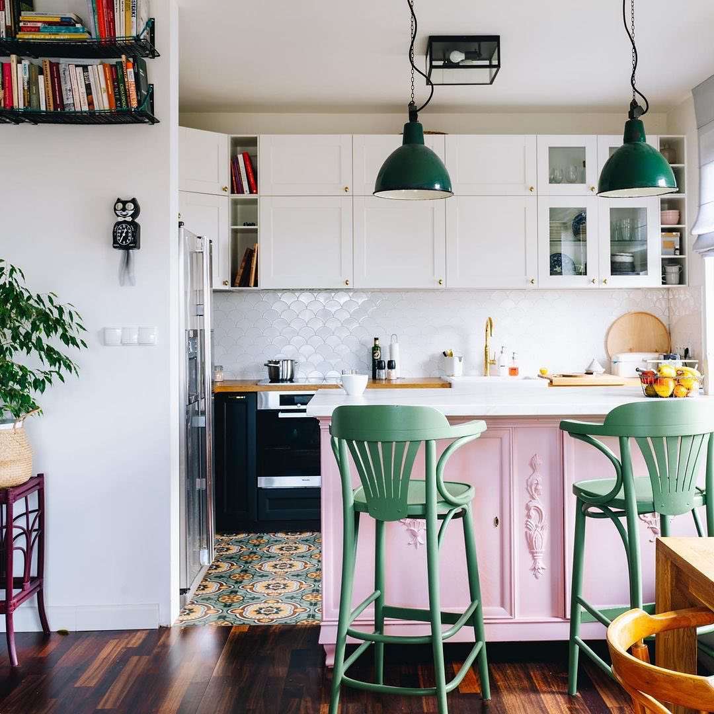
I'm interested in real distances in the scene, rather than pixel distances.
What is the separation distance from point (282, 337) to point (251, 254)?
2.15 feet

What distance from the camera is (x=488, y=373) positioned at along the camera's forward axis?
4688 millimetres

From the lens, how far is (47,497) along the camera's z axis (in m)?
2.85

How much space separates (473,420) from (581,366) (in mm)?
2814

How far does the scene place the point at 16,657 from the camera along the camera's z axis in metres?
2.53

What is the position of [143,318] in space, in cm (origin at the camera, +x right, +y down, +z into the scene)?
(-92, -16, 286)

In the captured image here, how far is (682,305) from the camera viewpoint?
462 centimetres

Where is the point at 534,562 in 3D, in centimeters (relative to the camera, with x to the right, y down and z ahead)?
(66, 77, 249)

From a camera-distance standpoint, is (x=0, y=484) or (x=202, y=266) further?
(x=202, y=266)

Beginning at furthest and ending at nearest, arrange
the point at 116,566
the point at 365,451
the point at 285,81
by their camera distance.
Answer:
1. the point at 285,81
2. the point at 116,566
3. the point at 365,451

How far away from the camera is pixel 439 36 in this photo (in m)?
3.49

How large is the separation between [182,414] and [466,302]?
247cm

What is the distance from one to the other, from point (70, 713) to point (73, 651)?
0.51m

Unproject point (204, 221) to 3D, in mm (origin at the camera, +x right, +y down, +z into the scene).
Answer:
(-988, -881, 4324)

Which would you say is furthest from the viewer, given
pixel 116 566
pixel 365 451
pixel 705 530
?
pixel 116 566

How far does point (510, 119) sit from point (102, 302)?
3.25 metres

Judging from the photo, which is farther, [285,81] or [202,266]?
[285,81]

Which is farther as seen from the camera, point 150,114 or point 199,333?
point 199,333

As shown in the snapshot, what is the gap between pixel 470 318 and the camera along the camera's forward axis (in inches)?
189

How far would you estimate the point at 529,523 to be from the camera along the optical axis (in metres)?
2.49

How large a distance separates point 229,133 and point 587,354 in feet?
9.82

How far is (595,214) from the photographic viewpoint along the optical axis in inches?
177

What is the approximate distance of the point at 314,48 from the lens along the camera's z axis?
3.66m
